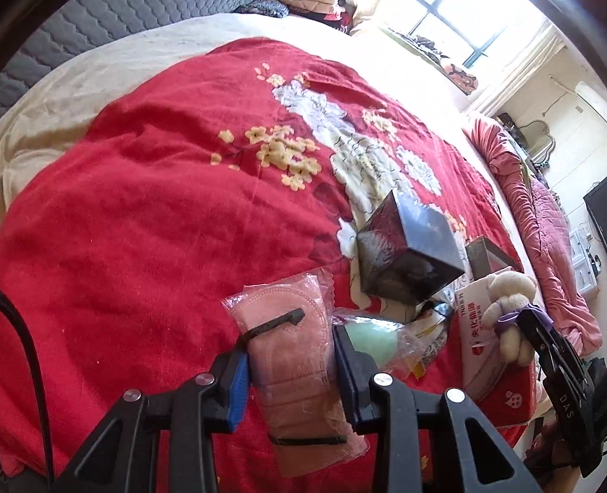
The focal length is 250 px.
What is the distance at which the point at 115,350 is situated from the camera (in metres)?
0.104

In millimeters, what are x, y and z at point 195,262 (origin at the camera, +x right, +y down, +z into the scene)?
(-73, 10, 157)

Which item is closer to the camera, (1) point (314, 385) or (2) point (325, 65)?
(1) point (314, 385)

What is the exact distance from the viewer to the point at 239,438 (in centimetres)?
11.4

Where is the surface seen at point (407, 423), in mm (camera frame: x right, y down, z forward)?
(31, 49, 53)

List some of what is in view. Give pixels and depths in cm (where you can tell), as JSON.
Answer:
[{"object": "red floral blanket", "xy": [136, 229], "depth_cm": 14.1}, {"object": "bear", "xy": [507, 305]}, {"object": "clear wrapper", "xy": [294, 350]}]

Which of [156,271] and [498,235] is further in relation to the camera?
[498,235]

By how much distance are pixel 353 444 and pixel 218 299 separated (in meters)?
0.122

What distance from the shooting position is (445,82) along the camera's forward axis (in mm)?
2073

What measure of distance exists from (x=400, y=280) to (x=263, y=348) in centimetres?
15.2

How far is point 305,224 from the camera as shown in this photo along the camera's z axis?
21.5cm

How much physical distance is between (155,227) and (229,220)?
2.21 inches

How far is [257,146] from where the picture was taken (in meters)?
0.242

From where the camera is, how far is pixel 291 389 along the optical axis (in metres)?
0.087

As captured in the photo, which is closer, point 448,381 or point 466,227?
point 448,381

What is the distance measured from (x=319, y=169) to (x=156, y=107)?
190 mm

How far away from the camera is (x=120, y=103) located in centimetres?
17.7

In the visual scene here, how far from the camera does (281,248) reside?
19.4cm
